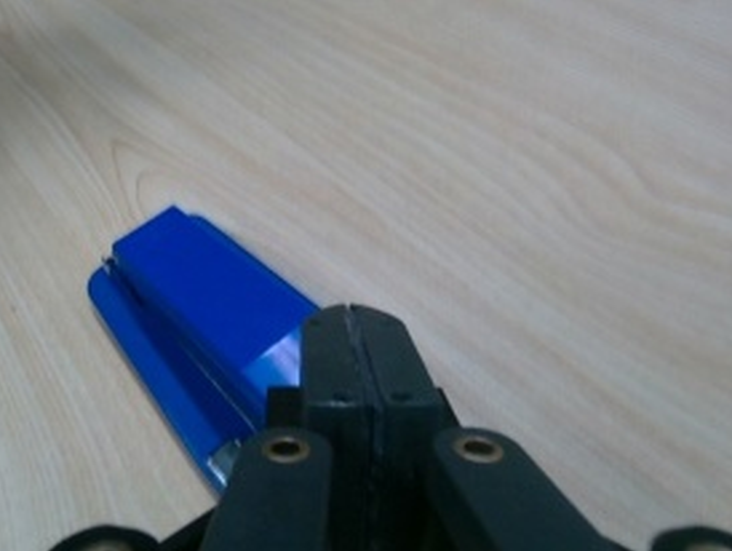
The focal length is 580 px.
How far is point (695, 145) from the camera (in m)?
0.202
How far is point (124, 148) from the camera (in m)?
0.251
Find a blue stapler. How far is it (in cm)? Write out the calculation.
Location: (201, 311)
Edges: (149, 390), (253, 257)
Span in the image = √((253 - 149)² + (390 - 257)²) = 169 px
True span ≈ 5.0 cm
Depth = focal length × true span / span in the image = 580 × 5.0 / 169 = 17.2 cm
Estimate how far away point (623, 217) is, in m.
0.188
